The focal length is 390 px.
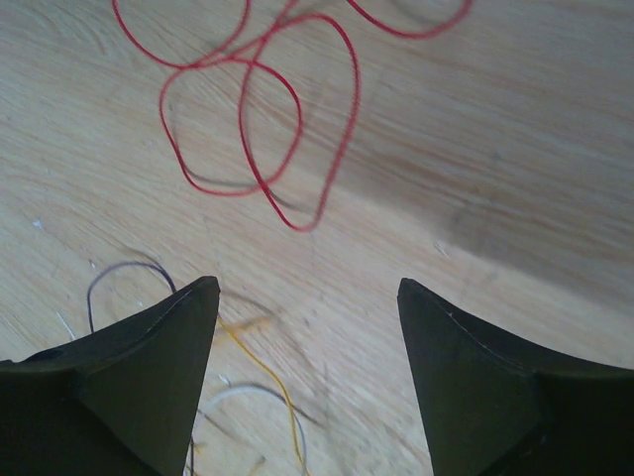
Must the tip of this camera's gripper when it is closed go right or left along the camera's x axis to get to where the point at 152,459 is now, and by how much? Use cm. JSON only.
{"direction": "left", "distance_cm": 3.3}

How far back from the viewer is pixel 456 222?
0.17m

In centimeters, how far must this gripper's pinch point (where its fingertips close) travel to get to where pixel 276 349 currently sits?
8.3

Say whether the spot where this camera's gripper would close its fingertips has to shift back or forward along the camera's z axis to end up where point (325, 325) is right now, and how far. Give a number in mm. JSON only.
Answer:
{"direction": "forward", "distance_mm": 53}

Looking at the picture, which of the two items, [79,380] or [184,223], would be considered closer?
[79,380]

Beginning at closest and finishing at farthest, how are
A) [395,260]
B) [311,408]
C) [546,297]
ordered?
1. [546,297]
2. [395,260]
3. [311,408]

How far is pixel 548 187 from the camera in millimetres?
150

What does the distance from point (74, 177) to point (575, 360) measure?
0.31 metres

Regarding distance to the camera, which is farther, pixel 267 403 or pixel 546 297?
pixel 267 403

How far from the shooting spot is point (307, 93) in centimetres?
18.9

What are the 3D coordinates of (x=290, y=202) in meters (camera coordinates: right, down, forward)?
(-0.015, -0.019, 0.201)

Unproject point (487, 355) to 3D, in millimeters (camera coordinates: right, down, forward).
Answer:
(34, 23, 78)

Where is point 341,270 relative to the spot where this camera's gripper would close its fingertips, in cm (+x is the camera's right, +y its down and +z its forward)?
(1.7, -0.3, 4.5)

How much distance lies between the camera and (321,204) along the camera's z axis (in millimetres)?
194

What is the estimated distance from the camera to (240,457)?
0.24m

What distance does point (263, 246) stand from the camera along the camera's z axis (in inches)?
8.36

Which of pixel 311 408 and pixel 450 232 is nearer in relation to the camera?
pixel 450 232

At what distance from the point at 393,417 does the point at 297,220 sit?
0.11m

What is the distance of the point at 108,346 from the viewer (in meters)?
0.08

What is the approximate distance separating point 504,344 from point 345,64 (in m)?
0.14

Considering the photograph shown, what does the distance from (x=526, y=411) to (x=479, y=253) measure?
11.1 centimetres

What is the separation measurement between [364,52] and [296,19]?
0.04 m

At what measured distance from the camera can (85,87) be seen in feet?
0.84

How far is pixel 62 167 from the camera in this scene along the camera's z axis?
11.00 inches

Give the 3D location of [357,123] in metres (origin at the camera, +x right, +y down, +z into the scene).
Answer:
(0.018, -0.054, 0.180)

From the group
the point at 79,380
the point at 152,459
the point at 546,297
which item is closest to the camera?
the point at 79,380
